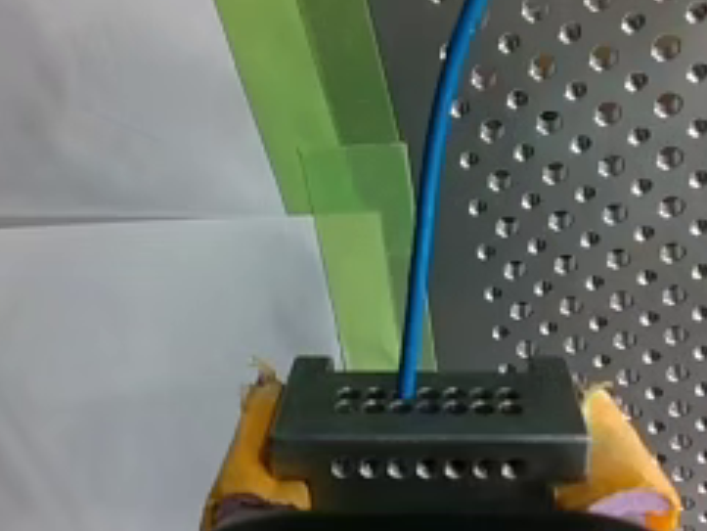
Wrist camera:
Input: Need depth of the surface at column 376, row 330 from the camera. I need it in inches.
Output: Roughly 14.7 inches
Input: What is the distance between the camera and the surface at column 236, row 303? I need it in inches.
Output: Roughly 15.0 inches
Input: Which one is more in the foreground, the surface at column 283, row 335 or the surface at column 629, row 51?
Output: The surface at column 629, row 51
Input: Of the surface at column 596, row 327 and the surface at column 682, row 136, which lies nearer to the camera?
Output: The surface at column 682, row 136
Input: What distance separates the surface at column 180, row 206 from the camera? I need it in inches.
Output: Roughly 14.0 inches
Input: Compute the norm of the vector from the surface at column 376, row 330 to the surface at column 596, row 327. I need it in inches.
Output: Roughly 3.6 inches
